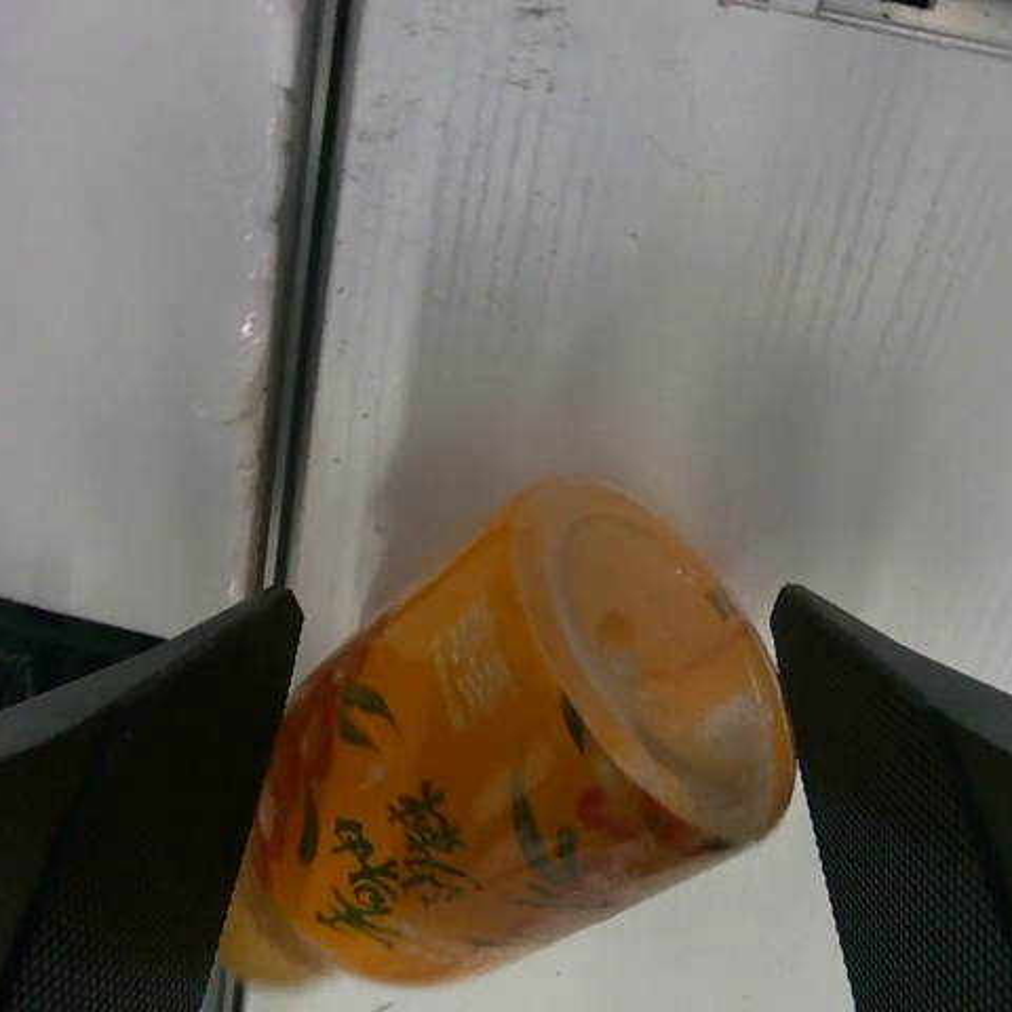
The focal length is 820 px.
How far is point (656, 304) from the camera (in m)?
0.15
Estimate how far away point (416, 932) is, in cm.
12.2
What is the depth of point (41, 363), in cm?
16.4
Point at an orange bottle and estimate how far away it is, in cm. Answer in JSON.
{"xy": [496, 781], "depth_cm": 11.3}
